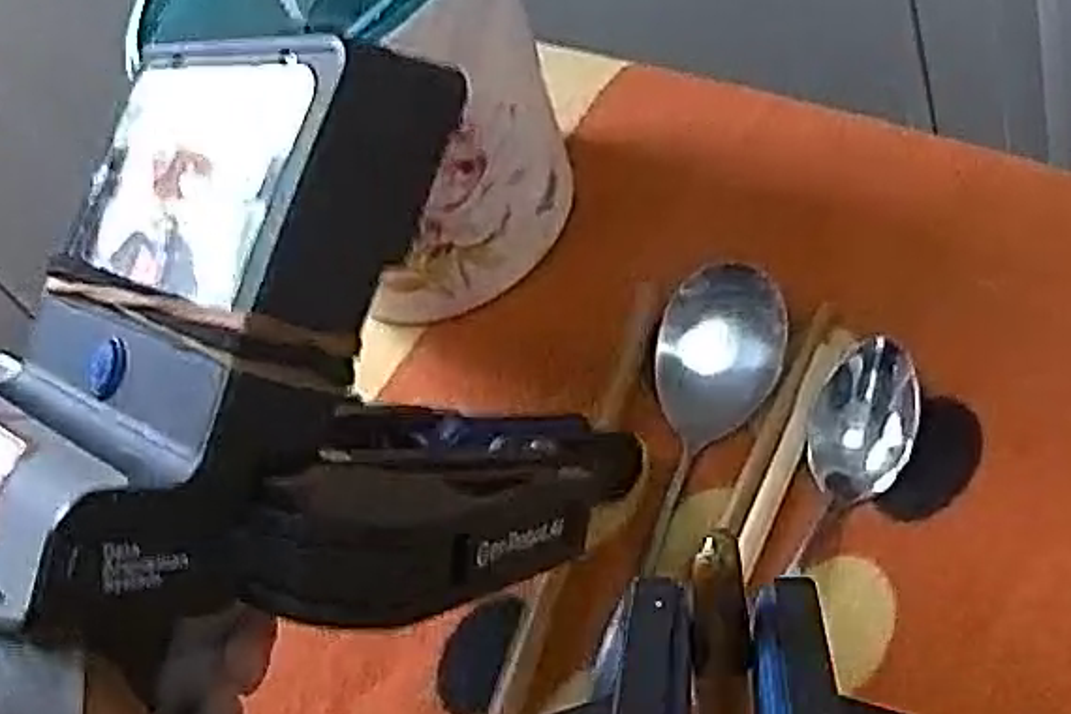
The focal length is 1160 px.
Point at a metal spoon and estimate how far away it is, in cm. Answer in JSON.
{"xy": [867, 418], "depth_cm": 29.7}
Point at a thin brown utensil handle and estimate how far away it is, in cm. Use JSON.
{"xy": [521, 681], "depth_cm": 29.1}
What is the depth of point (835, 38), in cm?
77.9
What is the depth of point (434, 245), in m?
0.347
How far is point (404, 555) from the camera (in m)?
0.191
